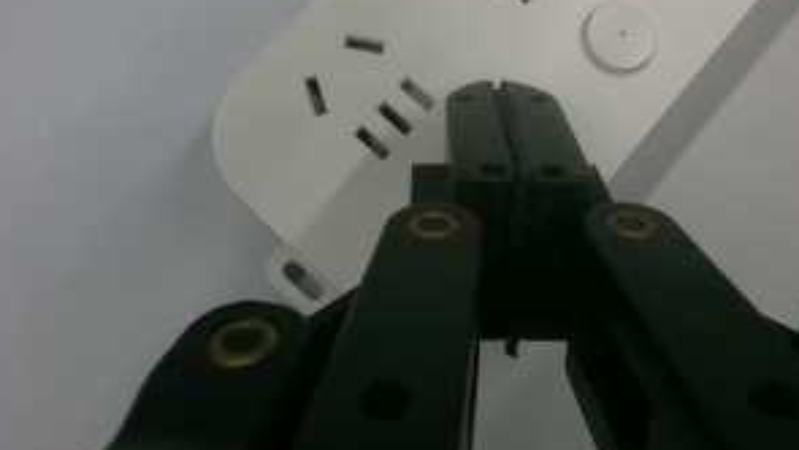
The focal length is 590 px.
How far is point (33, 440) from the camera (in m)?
0.13
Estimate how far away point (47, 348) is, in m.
0.13
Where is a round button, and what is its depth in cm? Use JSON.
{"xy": [621, 36], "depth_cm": 11.7}
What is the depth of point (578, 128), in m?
0.12
